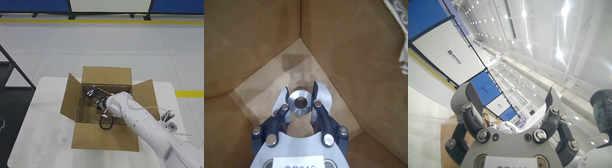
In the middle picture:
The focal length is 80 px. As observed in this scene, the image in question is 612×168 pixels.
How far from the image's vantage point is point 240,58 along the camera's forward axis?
10.9cm

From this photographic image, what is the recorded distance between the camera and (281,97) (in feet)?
0.346

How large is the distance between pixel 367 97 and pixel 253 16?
0.161m

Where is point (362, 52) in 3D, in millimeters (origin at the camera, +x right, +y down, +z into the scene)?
(53, -29, 64)

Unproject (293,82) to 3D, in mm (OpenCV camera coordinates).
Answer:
(-22, -5, 182)

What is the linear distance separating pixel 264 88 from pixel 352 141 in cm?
26.1

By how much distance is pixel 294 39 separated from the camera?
155mm

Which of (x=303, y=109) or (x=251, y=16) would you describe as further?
(x=303, y=109)

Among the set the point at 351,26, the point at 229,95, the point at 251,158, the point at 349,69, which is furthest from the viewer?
the point at 229,95

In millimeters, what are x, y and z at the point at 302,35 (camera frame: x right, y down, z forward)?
(0, -98, 146)

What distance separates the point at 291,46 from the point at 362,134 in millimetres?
285

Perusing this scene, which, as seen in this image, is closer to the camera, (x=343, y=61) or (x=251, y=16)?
(x=251, y=16)

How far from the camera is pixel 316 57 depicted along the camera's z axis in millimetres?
166

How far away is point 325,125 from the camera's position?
0.219 feet

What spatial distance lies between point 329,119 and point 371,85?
0.194ft

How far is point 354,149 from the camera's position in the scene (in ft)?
0.569

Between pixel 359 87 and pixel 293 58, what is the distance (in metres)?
0.140

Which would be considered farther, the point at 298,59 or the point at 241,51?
the point at 298,59

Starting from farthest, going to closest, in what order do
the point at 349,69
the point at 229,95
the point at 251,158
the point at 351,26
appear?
the point at 229,95
the point at 251,158
the point at 349,69
the point at 351,26

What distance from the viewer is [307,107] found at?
0.369 ft

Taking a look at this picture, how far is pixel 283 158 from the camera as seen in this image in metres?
0.049

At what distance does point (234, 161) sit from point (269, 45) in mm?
195

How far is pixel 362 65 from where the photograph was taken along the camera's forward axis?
7.3 centimetres
